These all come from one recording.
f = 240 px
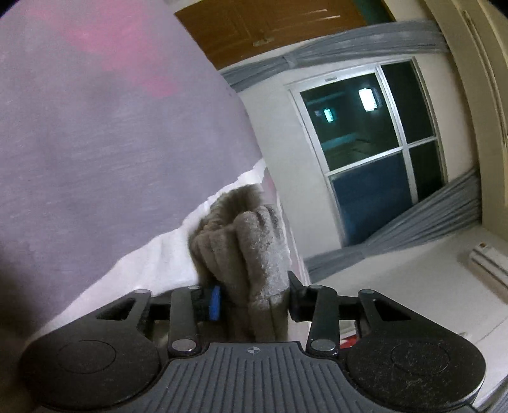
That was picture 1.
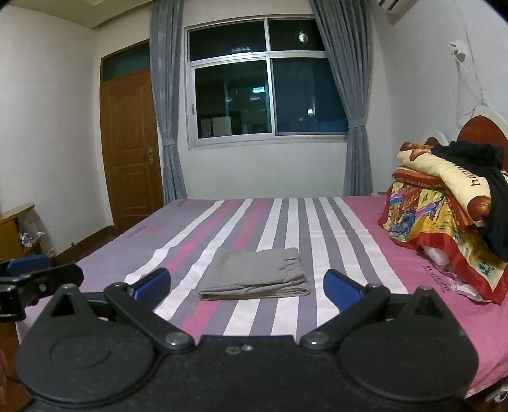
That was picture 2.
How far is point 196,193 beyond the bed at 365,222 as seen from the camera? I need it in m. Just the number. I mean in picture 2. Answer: 1.17
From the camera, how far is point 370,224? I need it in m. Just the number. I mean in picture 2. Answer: 1.00
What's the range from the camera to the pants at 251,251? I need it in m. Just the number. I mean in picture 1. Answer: 0.12
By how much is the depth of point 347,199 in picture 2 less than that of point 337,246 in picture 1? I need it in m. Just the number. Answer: 0.62
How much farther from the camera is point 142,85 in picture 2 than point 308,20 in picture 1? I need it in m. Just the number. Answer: 0.58
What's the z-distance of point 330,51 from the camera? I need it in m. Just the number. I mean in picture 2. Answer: 1.68
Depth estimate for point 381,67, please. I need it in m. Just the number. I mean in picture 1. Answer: 1.53
